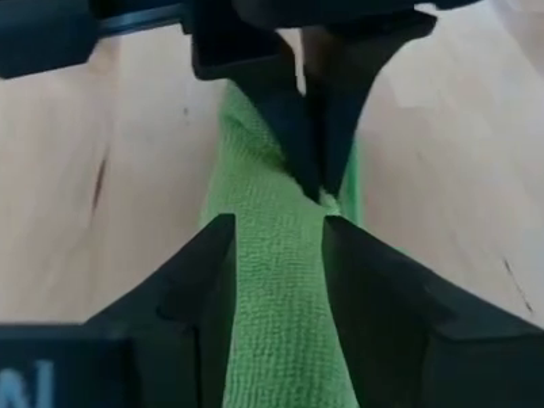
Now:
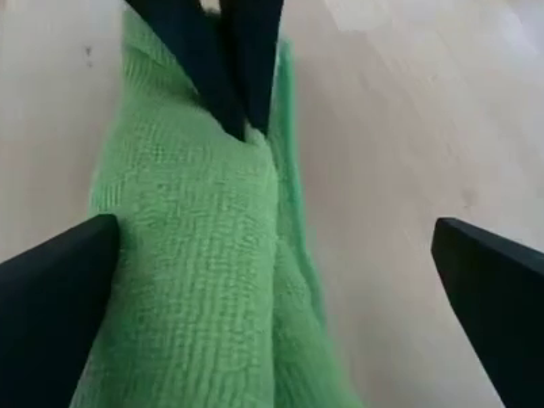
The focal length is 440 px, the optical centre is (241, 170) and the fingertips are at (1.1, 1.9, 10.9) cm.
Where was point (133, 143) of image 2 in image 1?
[238, 201]
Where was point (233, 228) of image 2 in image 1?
[321, 278]
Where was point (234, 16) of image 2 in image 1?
[327, 110]
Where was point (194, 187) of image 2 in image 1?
[291, 244]
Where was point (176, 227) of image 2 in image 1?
[280, 273]
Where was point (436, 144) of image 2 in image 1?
[478, 211]
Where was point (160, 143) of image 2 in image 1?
[260, 203]
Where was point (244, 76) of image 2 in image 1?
[326, 153]
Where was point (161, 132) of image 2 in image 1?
[260, 194]
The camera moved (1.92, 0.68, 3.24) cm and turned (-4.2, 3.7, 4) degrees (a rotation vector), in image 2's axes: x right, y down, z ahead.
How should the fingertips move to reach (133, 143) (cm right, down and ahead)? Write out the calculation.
Same point in image 1: (238, 201)
Lens distortion: small
With the camera's turn undone = (238, 201) rotated by (4.2, -3.7, -4) degrees = (211, 170)
Shift in x = 211 − 133 = 78 px
Pixels from centre = 211 − 241 = -30 px
Depth = (focal length × move right − pixels from centre × move ahead) ÷ shift = (440 × 1.92 − (-30) × 3.24) ÷ 78 = (844.8 − (-97.2)) ÷ 78 = 942 ÷ 78 = 12.1 cm
Right of the camera = (x − centre x) × depth ÷ focal length = (133 − 241) × 12.1 ÷ 440 = -3.0 cm
Down from the camera = (y − centre y) × depth ÷ focal length = (143 − 170) × 12.1 ÷ 440 = -0.7 cm
Offset = (right, down, depth) − fingertips = (-3.0, -0.7, 12.1) − (1.1, 1.9, 10.9) = (-4.1, -2.6, 1.2) cm
Between the fingers? no
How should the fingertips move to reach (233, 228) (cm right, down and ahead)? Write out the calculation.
Same point in image 1: (321, 278)
Lens distortion: small
With the camera's turn undone = (321, 278) rotated by (4.2, -3.7, -4) degrees = (297, 239)
Shift in x = 297 − 233 = 64 px
Pixels from centre = 297 − 241 = 56 px
Depth = (focal length × move right − pixels from centre × move ahead) ÷ shift = (440 × 1.92 − 56 × 3.24) ÷ 64 = (844.8 − 181.44) ÷ 64 = 663.36 ÷ 64 = 10.4 cm
Right of the camera = (x − centre x) × depth ÷ focal length = (233 − 241) × 10.4 ÷ 440 = -0.2 cm
Down from the camera = (y − centre y) × depth ÷ focal length = (228 − 170) × 10.4 ÷ 440 = 1.4 cm
Offset = (right, down, depth) − fingertips = (-0.2, 1.4, 10.4) − (1.1, 1.9, 10.9) = (-1.3, -0.5, -0.5) cm
Between the fingers? yes
